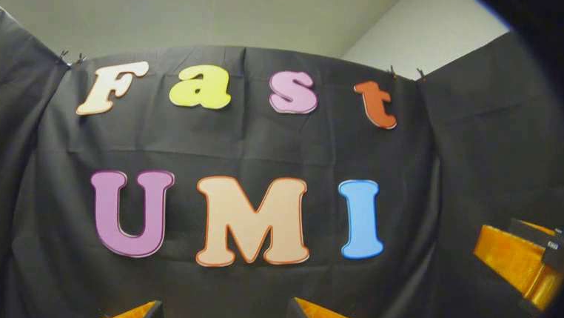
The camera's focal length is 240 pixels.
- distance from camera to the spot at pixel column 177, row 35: 185 cm.
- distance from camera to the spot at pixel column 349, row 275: 66 cm.
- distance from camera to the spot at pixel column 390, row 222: 76 cm.
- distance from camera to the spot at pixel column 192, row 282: 56 cm.
